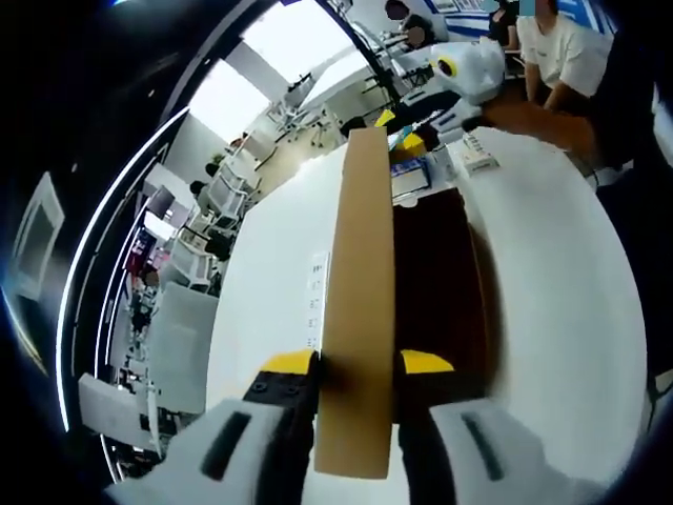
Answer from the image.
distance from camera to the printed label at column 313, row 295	0.476 metres
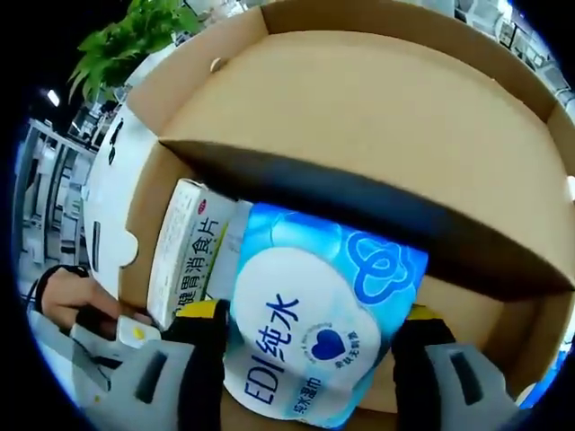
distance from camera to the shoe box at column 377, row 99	0.059 metres
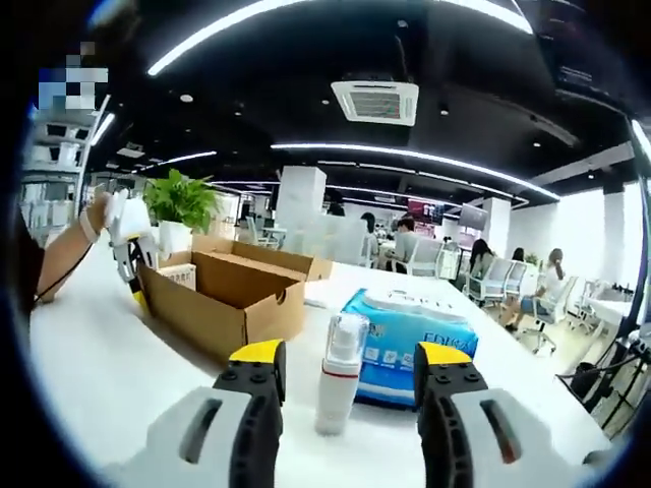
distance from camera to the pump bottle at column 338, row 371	0.137 metres
